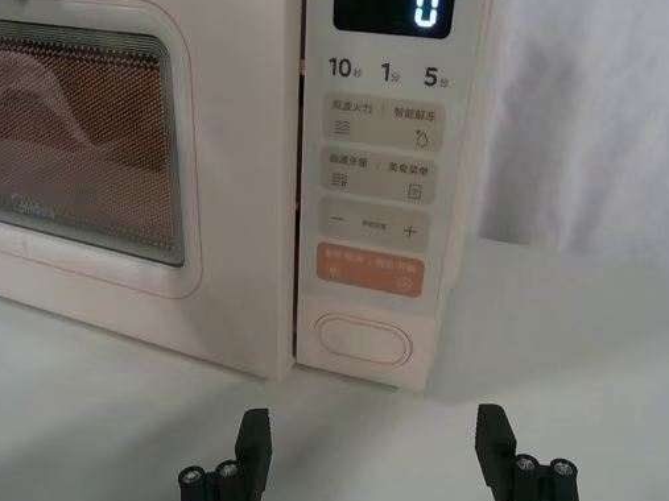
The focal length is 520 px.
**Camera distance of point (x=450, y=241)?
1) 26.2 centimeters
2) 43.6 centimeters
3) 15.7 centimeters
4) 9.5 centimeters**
1

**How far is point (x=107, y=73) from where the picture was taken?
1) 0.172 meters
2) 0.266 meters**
2

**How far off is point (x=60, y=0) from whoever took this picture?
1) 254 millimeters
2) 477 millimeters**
1

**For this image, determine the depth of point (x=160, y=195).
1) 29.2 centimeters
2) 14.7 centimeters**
1

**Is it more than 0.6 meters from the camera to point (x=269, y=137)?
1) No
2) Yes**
1

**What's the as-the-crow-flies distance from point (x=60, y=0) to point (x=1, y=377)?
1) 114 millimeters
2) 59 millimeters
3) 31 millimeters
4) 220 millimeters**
4

